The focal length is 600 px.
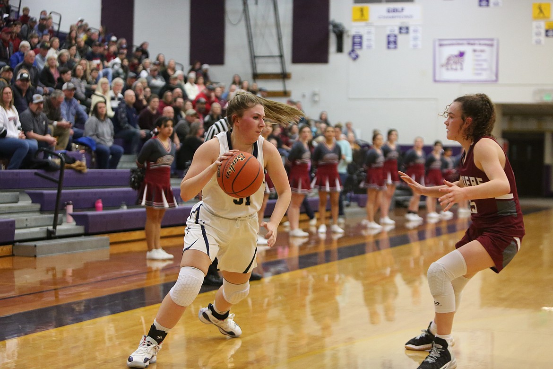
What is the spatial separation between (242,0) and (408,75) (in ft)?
18.7

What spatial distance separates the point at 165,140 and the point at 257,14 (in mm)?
12874

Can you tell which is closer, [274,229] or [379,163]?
[274,229]

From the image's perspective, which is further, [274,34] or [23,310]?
[274,34]

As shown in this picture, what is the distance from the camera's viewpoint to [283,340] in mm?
3818

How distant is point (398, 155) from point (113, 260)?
259 inches

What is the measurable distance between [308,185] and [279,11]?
10.8 metres

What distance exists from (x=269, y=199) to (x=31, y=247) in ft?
15.8

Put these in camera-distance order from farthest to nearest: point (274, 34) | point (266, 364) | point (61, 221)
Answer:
point (274, 34) → point (61, 221) → point (266, 364)

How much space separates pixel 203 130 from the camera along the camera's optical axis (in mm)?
10602

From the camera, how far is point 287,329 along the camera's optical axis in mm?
4070

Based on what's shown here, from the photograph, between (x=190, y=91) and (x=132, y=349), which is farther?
(x=190, y=91)

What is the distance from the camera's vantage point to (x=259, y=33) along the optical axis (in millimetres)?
18953

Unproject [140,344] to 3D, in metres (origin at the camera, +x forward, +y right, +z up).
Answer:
(3.28, -0.74, -0.87)

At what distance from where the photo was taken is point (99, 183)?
880 cm

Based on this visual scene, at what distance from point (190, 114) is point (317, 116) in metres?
8.73

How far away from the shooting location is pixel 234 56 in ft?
63.1

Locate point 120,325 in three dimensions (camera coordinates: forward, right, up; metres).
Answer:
(4.10, -1.06, -0.96)

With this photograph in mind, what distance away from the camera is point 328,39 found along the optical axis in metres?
18.7

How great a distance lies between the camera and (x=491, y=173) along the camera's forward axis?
3115mm

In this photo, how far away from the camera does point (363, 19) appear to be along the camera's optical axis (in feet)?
60.3

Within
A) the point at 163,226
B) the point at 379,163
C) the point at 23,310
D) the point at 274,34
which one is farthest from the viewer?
the point at 274,34

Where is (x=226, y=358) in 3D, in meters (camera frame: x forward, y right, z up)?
(3.44, -0.29, -1.00)
